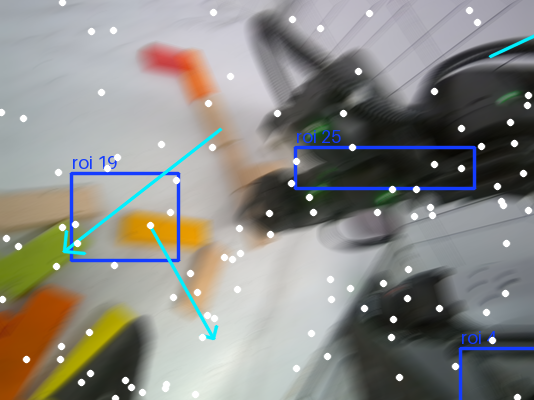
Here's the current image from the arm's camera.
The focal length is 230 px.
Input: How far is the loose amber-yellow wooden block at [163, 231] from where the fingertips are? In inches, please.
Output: ~7.2 inches
